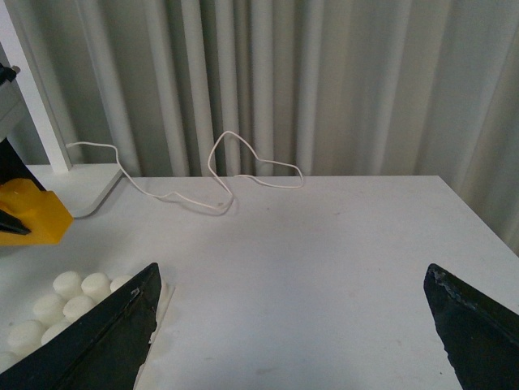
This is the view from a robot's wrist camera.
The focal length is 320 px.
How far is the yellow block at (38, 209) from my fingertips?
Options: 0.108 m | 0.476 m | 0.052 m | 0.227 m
0.227 m
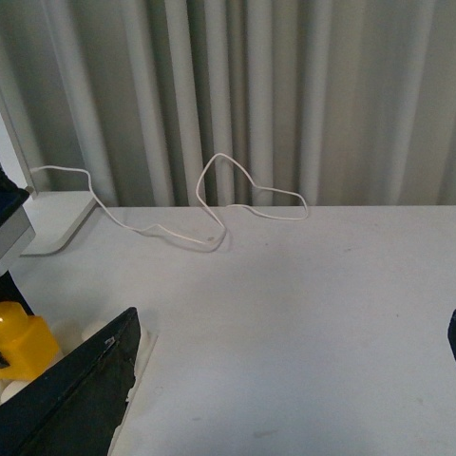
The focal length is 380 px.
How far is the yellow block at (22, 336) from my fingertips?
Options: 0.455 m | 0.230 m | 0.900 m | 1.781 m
0.230 m
